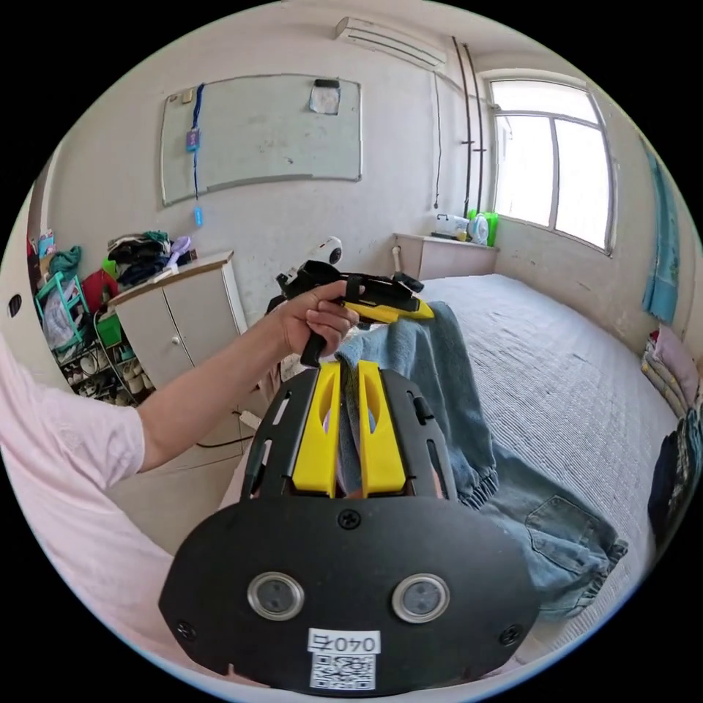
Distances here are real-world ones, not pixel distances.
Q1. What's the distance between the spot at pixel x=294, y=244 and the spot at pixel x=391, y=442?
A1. Approximately 1.31 metres.

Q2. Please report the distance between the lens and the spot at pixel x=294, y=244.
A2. Approximately 1.11 metres.

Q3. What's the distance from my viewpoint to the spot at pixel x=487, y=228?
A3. Approximately 1.34 metres.

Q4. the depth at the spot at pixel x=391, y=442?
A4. Approximately 0.07 metres.

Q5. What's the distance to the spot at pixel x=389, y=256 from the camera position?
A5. Approximately 1.40 metres.

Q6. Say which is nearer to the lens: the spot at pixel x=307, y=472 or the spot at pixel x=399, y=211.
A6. The spot at pixel x=307, y=472.

